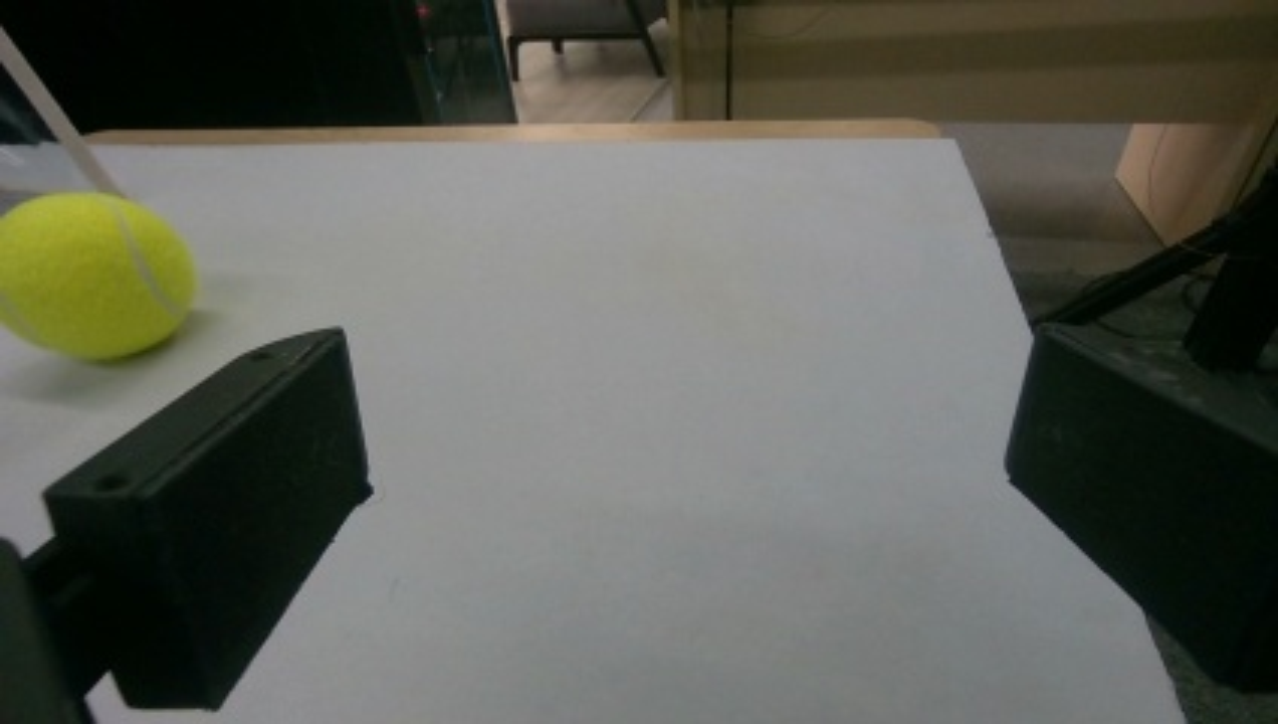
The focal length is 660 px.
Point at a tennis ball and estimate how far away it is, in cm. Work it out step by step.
Pixel: (91, 276)
Edges: (99, 194), (99, 360)
Size in the image = 360 - 194 = 166 px
True size ≈ 6.4 cm
Distance = focal length · true size / size in the image = 660 · 6.4 / 166 = 25.4 cm
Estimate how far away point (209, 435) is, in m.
0.062
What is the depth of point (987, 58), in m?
1.228
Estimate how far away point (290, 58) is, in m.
1.194
